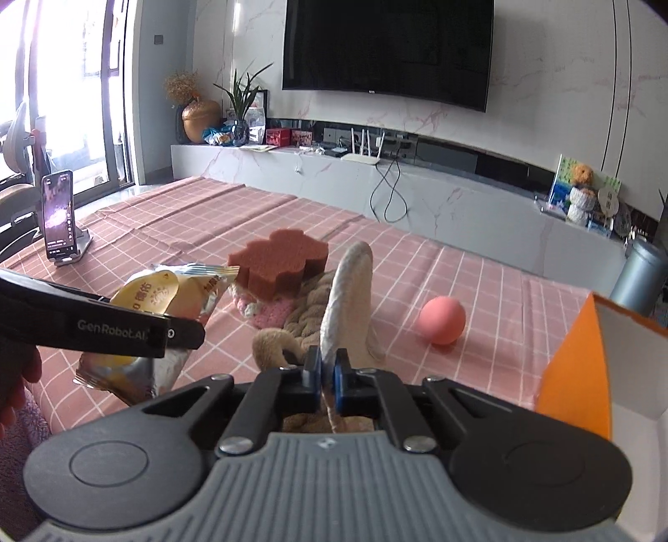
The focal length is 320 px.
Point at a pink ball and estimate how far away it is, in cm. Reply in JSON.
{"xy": [443, 319], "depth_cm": 30.1}
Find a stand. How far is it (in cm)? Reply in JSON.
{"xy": [83, 244], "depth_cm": 47.5}
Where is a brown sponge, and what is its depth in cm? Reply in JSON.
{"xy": [280, 262], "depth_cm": 32.3}
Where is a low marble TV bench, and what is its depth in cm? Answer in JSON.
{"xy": [418, 191], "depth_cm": 142.0}
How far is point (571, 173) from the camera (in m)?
1.12
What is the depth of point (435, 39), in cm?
111.0
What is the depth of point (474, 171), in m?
1.46
